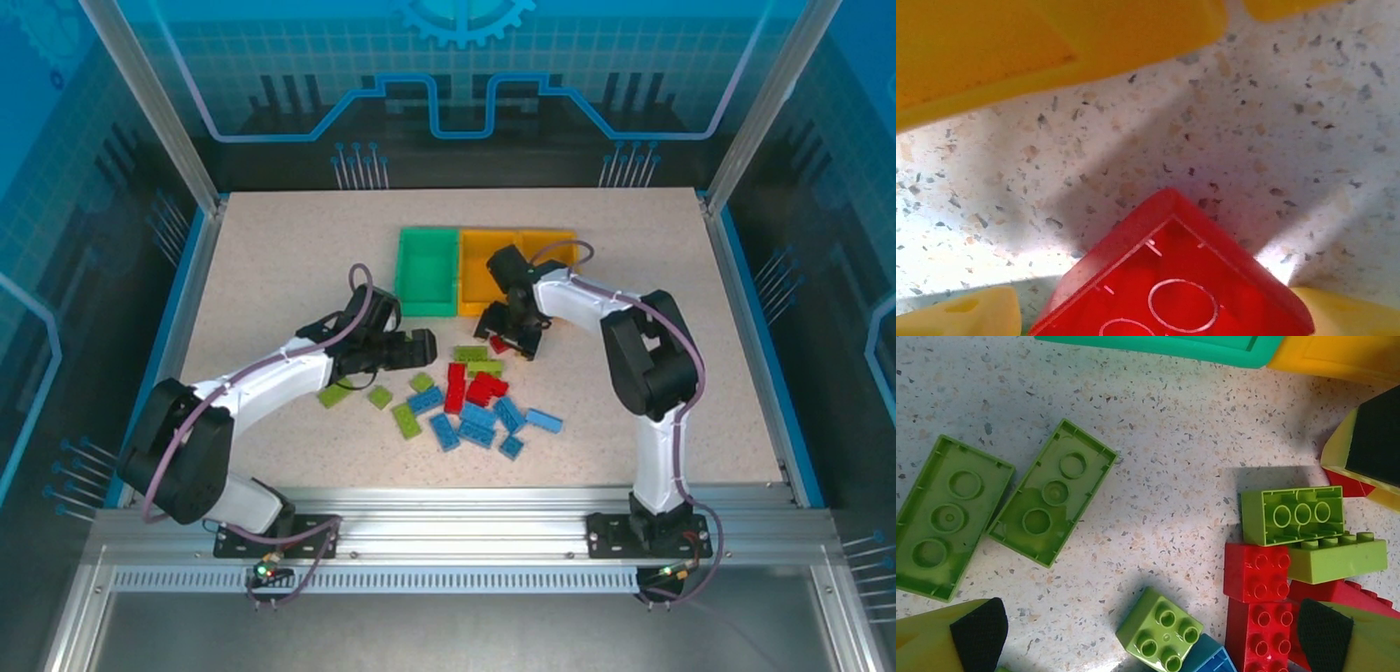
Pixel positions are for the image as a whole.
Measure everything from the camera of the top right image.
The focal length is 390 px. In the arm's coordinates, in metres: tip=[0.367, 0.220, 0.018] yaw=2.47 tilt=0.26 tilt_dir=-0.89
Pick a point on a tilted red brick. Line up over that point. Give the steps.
Tilted red brick: pixel (1168, 312)
Spot straight below the gripper: (1151, 306)
Offset right in the image ≈ 0.007 m
Offset up in the image ≈ 0.013 m
Image right, in the arm's axes = (cos(yaw), sin(yaw)) = (cos(2.47), sin(2.47)) = (-0.783, 0.622)
Image up, in the arm's axes = (-sin(yaw), cos(yaw)) = (-0.622, -0.783)
Move = offset right × image right + offset up × image up = 0.007 × (-0.783, 0.622) + 0.013 × (-0.622, -0.783) = (-0.014, -0.006) m
Target = tip + move = (0.367, 0.220) + (-0.014, -0.006) = (0.353, 0.214) m
Distance to move = √((-0.014)² + (-0.006)²) = 0.015 m
Already lined up (within 0.02 m)? 0.015 < 0.02, so yes
